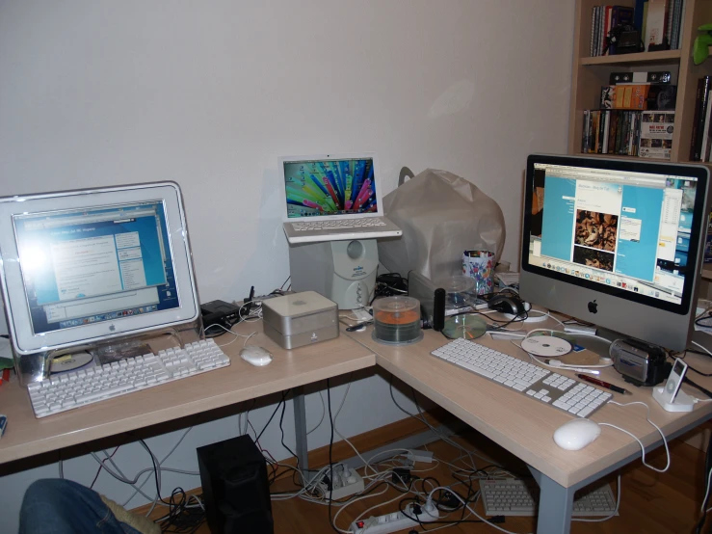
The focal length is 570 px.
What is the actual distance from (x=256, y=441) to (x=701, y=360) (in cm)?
149

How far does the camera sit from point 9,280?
1.33 metres

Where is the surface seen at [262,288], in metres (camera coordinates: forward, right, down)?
(2.02, -0.33, 0.08)

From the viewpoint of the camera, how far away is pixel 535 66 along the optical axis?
2.41 meters

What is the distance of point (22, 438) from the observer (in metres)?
1.14

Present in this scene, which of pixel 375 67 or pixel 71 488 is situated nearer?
pixel 71 488

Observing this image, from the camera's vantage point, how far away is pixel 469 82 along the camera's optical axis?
225 cm

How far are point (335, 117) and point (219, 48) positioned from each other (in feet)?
1.48

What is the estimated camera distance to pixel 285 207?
1827 mm

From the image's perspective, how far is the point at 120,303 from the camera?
1450 millimetres

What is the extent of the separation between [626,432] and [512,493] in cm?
101

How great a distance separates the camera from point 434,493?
2.06 metres

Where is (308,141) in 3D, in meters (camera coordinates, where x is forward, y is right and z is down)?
(1.97, -0.16, -0.43)

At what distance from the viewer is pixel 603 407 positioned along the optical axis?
46.6 inches

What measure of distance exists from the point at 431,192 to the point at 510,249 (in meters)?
0.74

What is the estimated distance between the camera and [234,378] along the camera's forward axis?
1357 millimetres

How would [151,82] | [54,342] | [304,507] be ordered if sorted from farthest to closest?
[304,507] → [151,82] → [54,342]

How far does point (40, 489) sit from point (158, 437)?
1.16 metres

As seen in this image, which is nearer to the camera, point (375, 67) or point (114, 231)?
point (114, 231)

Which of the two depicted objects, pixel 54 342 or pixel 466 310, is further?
pixel 466 310

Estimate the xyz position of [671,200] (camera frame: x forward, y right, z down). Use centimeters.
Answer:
(126, 69, -15)

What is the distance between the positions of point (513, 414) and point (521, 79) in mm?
1675

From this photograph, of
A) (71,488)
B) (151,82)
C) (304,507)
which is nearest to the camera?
(71,488)
